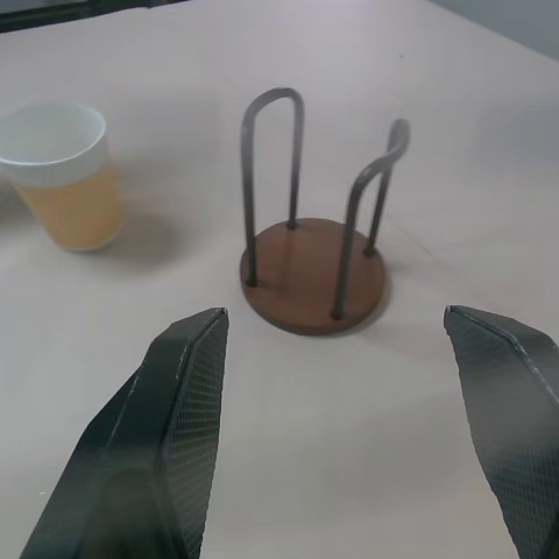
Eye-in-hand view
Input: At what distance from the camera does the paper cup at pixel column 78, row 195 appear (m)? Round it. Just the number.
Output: 0.30
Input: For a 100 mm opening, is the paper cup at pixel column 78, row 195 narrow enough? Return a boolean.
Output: True
